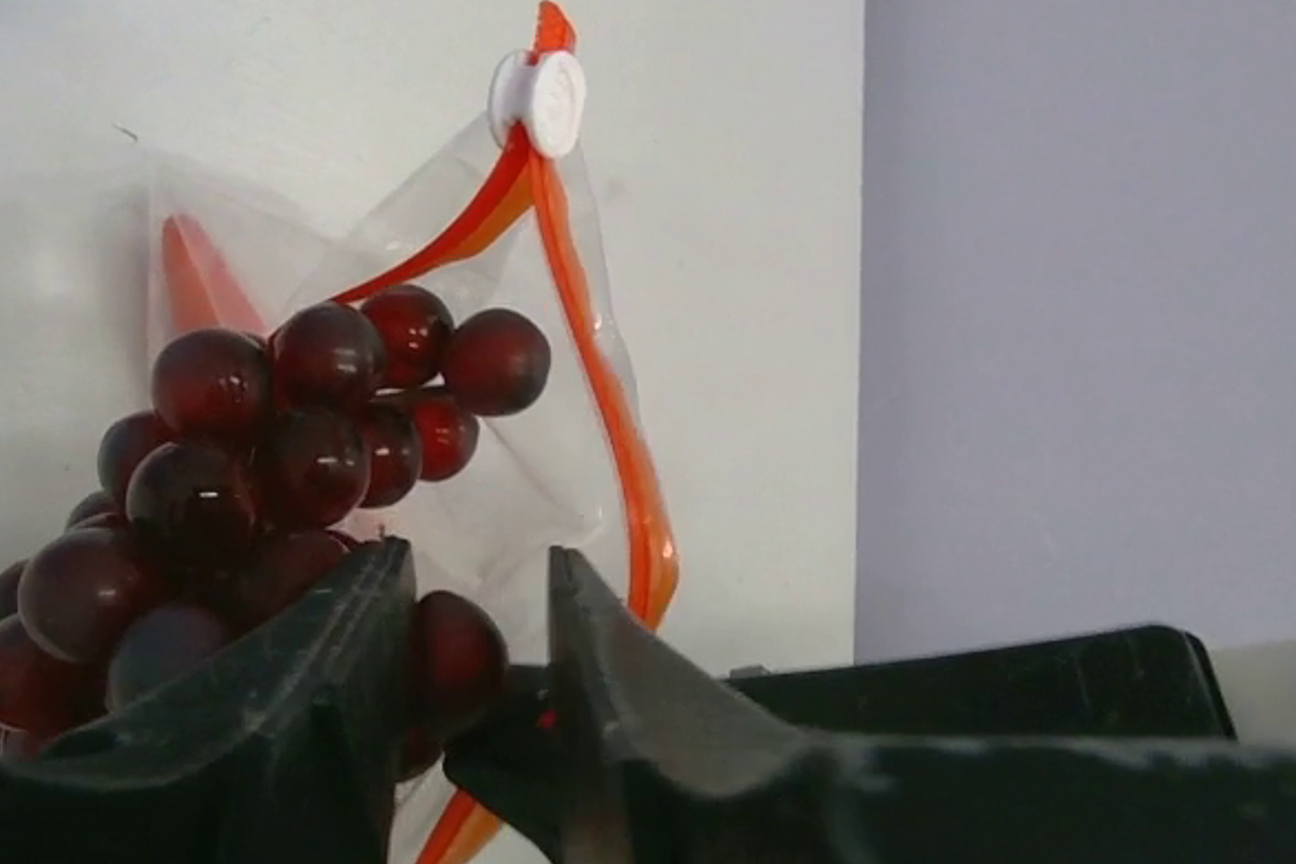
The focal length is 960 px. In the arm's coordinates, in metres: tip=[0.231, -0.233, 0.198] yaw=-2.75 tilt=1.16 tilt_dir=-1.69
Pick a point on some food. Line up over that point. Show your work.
Food: pixel (297, 427)
Where the gripper would land: (6, 527)
Offset right in the picture ≈ -0.017 m (measured in the arm's xy plane; from this camera angle, the point appears right of the landing spot)
Offset up in the picture ≈ 0.021 m
Picture right, in the arm's axes = (cos(yaw), sin(yaw)) = (cos(-2.75), sin(-2.75)) = (-0.924, -0.382)
Picture up, in the arm's axes = (-sin(yaw), cos(yaw)) = (0.382, -0.924)
Move = offset right × picture right + offset up × picture up = -0.017 × (-0.924, -0.382) + 0.021 × (0.382, -0.924) = (0.024, -0.013) m
Target = tip + move = (0.231, -0.233) + (0.024, -0.013) = (0.255, -0.246) m
Distance to move = √(0.024² + (-0.013)²) = 0.027 m
Lined up before the move (within 0.02 m)? 0.027 ≥ 0.02, so no
